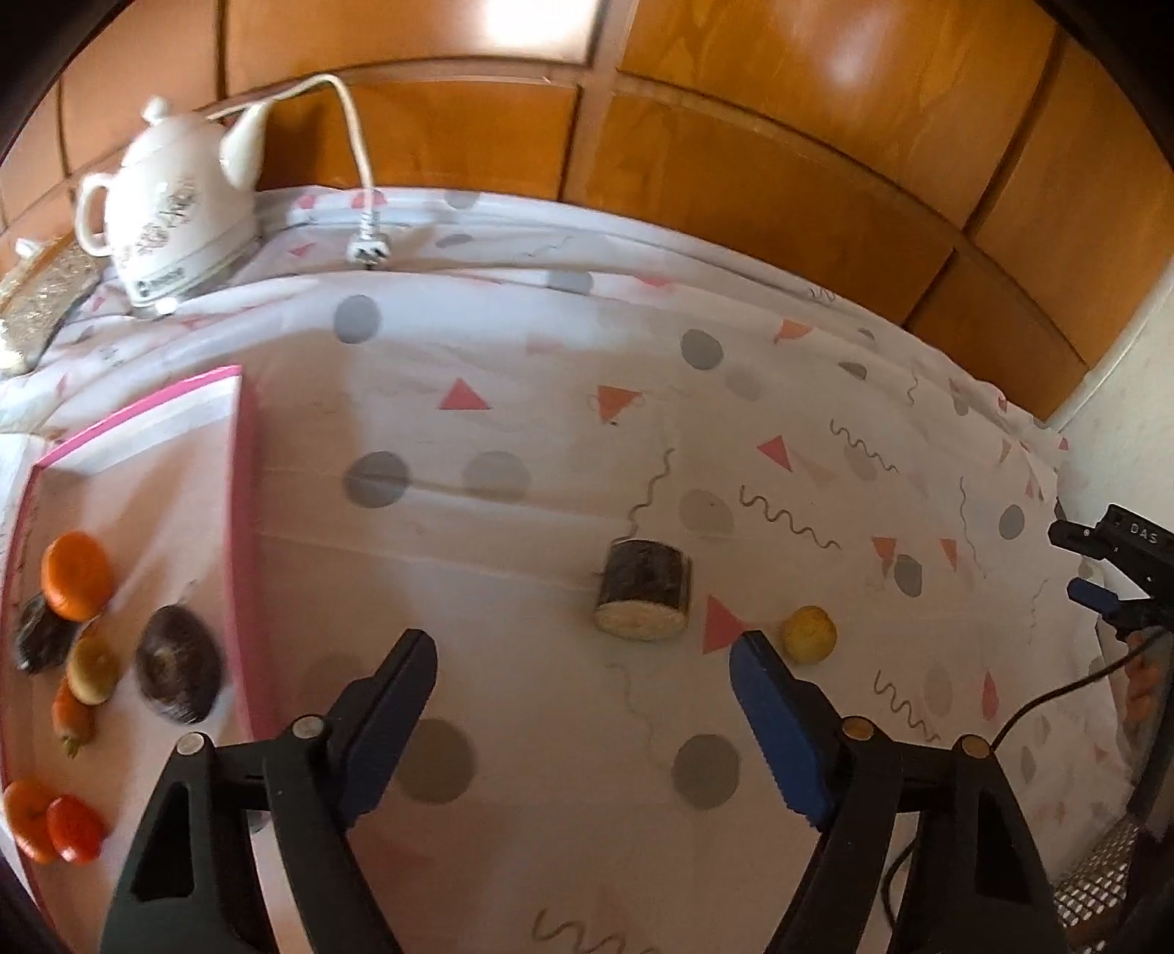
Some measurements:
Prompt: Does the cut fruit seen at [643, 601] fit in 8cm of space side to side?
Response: yes

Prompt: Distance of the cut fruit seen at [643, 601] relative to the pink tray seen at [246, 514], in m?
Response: I get 0.164m.

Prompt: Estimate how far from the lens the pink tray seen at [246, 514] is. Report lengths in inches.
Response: About 5.9in.

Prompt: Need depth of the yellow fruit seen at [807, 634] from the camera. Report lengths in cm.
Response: It's 17.3cm away.

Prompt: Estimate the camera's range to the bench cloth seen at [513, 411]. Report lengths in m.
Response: Around 0.226m.

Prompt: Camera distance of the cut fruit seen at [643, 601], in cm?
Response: I'd estimate 15.3cm.

